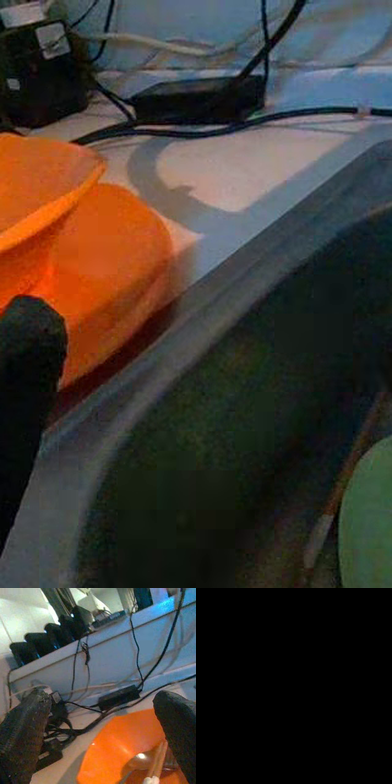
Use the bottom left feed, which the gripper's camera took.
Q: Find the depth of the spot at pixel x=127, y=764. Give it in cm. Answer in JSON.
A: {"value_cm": 25.0}
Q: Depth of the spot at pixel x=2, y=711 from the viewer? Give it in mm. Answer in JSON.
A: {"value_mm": 603}
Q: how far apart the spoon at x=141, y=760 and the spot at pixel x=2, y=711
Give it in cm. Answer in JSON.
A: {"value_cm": 55.9}
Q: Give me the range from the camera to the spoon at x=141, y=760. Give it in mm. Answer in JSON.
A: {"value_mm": 240}
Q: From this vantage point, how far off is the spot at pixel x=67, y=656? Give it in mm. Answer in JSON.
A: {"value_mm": 553}
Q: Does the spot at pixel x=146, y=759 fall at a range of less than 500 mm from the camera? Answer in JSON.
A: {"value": true}
